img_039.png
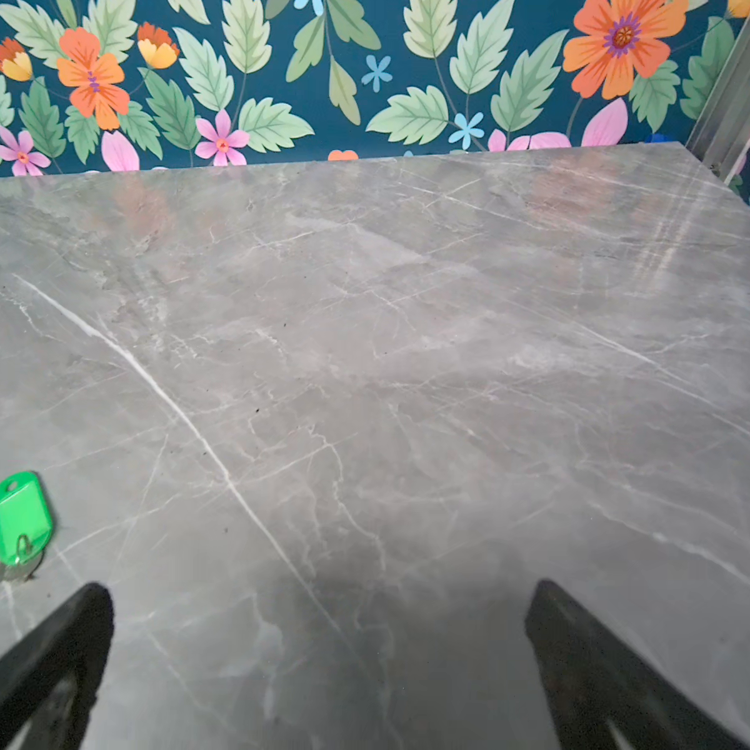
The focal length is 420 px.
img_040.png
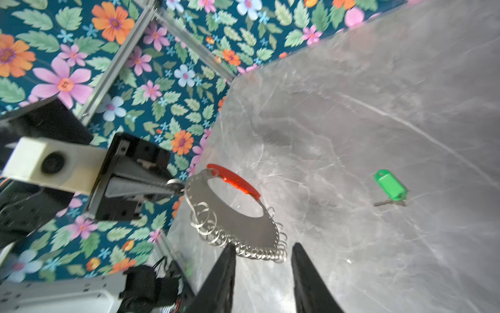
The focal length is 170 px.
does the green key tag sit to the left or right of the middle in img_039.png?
left
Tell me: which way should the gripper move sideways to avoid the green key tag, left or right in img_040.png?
left
